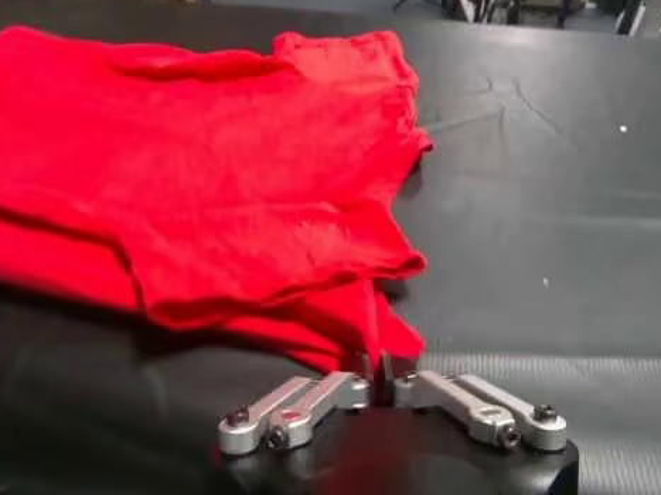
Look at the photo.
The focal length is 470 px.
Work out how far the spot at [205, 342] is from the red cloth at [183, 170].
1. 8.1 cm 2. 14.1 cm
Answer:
2
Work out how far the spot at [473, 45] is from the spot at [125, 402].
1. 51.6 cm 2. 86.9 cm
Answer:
1
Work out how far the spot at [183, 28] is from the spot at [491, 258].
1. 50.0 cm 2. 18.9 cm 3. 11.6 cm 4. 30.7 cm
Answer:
1
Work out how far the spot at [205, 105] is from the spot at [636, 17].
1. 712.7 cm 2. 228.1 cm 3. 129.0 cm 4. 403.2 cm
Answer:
2
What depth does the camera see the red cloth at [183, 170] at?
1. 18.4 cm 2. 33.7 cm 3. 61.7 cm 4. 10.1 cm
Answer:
2
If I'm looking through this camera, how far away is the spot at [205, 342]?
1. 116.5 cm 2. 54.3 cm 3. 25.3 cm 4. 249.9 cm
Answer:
3
